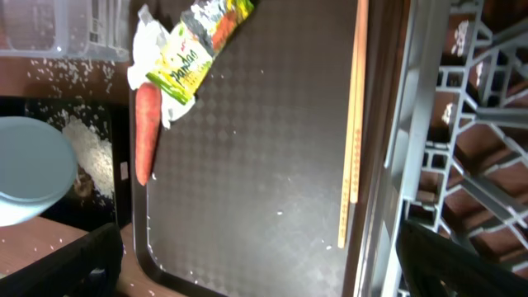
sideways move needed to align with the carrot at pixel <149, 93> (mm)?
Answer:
133 mm to the left
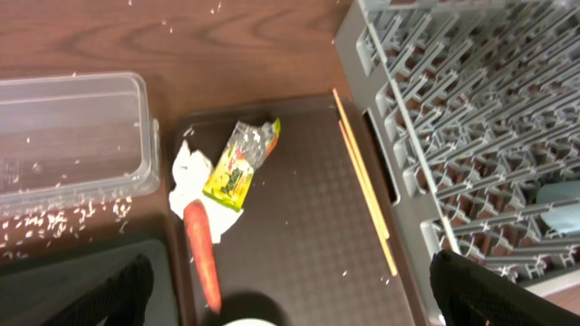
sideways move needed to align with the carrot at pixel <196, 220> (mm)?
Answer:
117 mm to the left
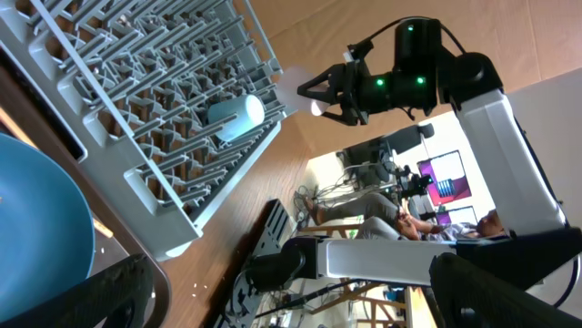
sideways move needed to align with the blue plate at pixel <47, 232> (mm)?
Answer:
243 mm to the left
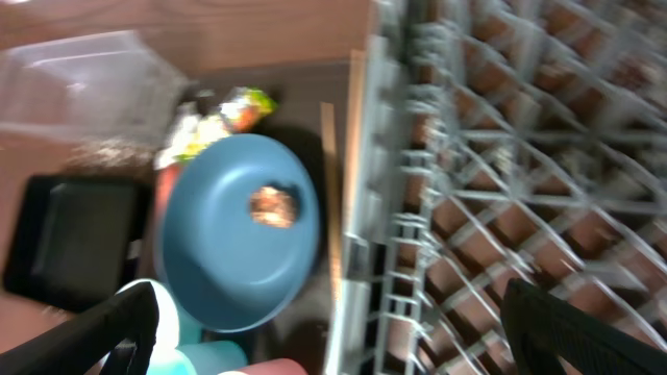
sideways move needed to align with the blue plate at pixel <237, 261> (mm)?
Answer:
109 mm to the left
